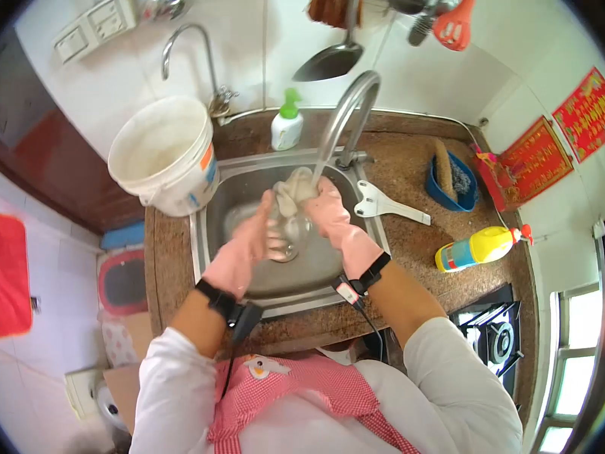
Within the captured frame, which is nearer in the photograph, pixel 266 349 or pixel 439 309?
pixel 439 309

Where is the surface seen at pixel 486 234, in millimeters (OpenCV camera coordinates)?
(377, 11, 363)

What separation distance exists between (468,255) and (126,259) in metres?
1.669

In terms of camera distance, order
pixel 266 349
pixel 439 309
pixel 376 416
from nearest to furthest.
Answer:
pixel 376 416
pixel 439 309
pixel 266 349

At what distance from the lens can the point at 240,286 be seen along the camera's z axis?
342mm

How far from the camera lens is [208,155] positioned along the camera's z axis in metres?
0.412

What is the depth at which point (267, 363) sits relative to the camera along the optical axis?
0.898 feet

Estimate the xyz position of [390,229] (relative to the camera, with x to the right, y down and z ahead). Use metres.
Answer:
(0.219, 0.005, 0.550)

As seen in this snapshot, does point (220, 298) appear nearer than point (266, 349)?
Yes

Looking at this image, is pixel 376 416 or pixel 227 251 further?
pixel 227 251

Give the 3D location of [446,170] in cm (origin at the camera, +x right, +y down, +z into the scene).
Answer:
(40.2, -16.1, 54.0)

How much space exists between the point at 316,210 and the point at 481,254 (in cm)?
36.0

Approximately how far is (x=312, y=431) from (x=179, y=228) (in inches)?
19.10

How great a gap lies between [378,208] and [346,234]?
0.775 ft

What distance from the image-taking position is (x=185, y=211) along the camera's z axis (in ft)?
1.593

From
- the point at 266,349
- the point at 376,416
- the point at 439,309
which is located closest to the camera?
the point at 376,416

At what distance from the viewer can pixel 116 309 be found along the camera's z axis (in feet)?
3.317

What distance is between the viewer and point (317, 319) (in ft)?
1.520

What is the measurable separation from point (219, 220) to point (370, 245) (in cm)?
43.9

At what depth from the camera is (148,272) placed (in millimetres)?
441

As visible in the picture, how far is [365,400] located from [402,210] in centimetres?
47.7

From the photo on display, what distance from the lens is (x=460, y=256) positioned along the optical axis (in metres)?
0.433

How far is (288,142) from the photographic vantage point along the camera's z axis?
0.555 m
